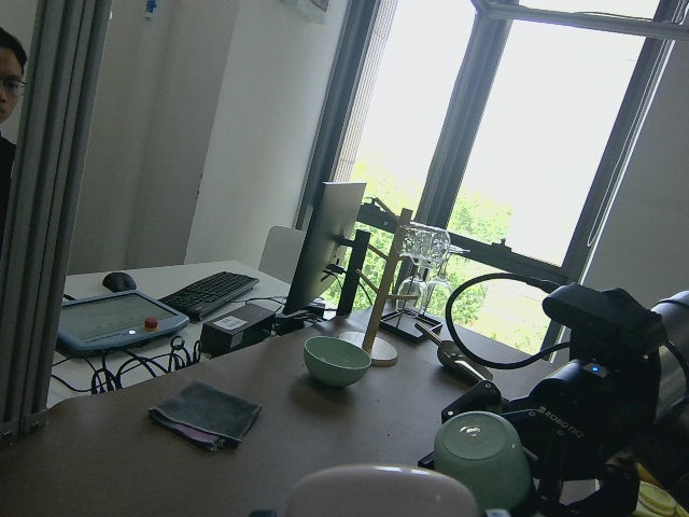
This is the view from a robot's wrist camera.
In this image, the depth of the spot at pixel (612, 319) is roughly 368 millimeters.
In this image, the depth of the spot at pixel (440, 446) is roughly 371 millimeters.
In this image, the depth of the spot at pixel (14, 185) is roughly 519 millimeters.
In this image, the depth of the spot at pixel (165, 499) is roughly 575 millimeters.
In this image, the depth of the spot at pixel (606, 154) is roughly 2383 millimeters.
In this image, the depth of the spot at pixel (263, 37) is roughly 2407 millimeters.
